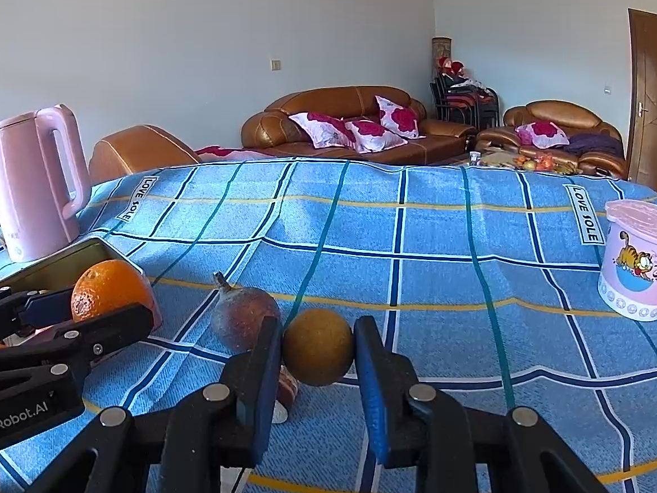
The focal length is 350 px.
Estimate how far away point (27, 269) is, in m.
0.267
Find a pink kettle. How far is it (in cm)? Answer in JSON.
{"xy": [37, 211], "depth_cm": 38.1}
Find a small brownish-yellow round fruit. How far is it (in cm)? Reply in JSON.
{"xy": [318, 340], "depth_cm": 11.1}
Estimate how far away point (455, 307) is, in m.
0.250
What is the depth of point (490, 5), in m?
3.060
